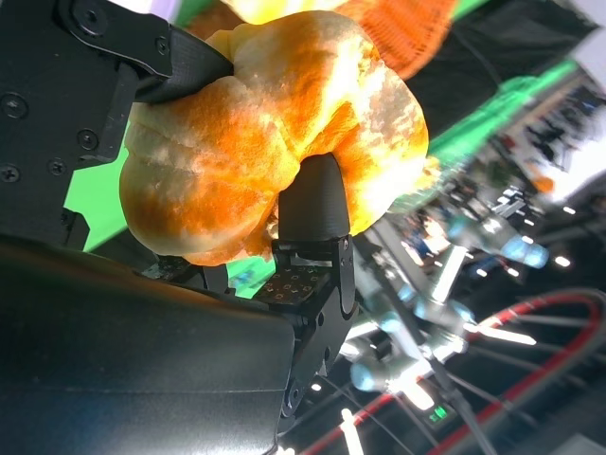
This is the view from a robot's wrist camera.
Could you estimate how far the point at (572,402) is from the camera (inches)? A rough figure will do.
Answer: About 121in from the camera.
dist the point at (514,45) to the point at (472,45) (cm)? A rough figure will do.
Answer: My estimate is 11cm.
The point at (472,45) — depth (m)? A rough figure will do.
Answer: Maybe 0.94m.
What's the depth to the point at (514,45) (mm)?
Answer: Somewhere near 939mm.
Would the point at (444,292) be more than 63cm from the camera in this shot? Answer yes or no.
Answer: yes
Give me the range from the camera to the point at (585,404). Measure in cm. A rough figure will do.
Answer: It's 296cm away.
